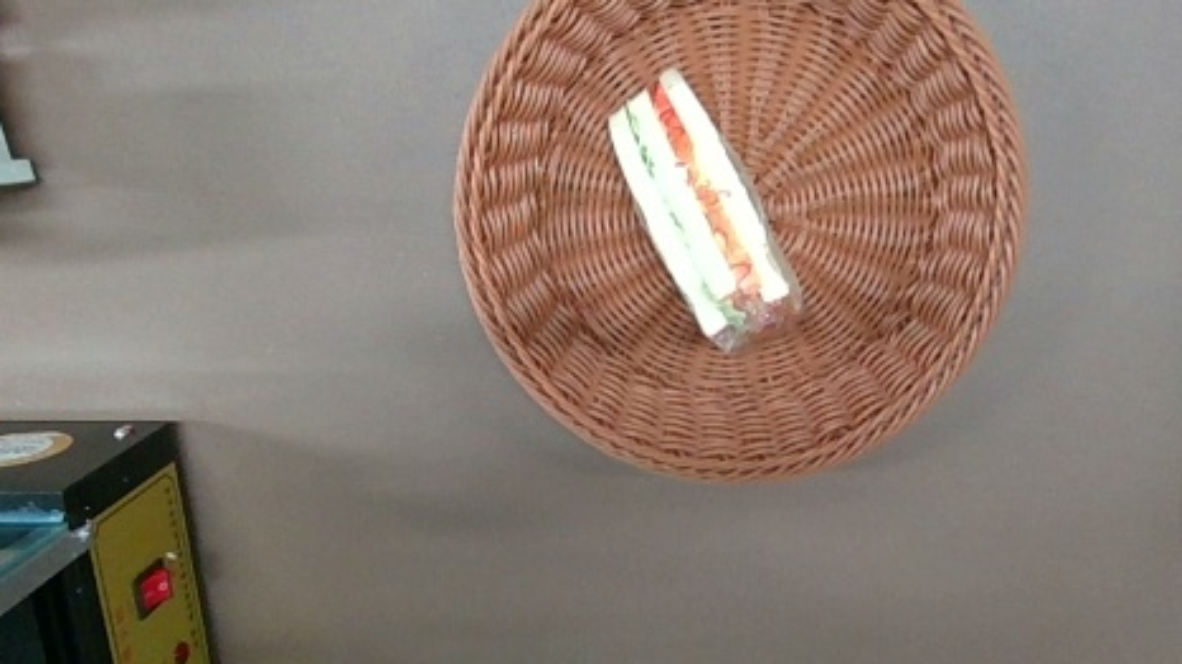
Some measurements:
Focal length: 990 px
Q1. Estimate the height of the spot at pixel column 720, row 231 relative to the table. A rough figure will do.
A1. ~11 centimetres

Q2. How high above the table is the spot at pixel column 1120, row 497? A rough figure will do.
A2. ~0 centimetres

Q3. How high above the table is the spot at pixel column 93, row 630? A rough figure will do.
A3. ~12 centimetres

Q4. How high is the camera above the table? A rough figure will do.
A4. ~57 centimetres

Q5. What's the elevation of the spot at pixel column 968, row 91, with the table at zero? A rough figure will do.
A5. ~5 centimetres

